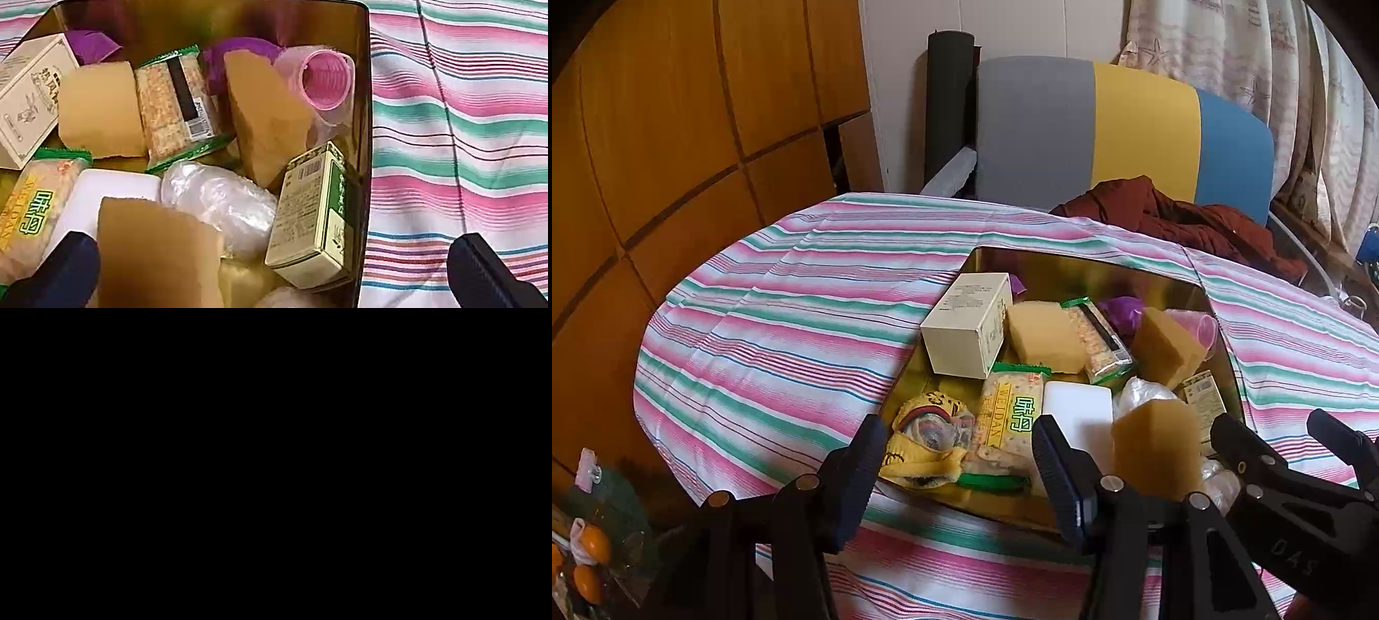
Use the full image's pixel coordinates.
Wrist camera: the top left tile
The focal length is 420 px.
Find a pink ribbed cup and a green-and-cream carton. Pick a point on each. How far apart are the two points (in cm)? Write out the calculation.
Pink ribbed cup: pixel (322, 78), depth ≈ 22.4 cm
Green-and-cream carton: pixel (315, 214), depth ≈ 18.1 cm
Offset across the image ≈ 6.4 cm
Depth offset = 22.4 - 18.1 = 4.3 cm
Total distance = sqrt(offset across the image^2 + depth offset^2) = sqrt(6.4^2 + 4.3^2) = 7.7 cm
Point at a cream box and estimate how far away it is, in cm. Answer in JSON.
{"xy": [17, 109], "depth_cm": 23.9}
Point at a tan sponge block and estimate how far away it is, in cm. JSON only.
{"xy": [163, 296], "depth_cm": 14.2}
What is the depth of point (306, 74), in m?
0.224
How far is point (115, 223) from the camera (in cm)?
14.9
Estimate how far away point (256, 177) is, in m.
0.233
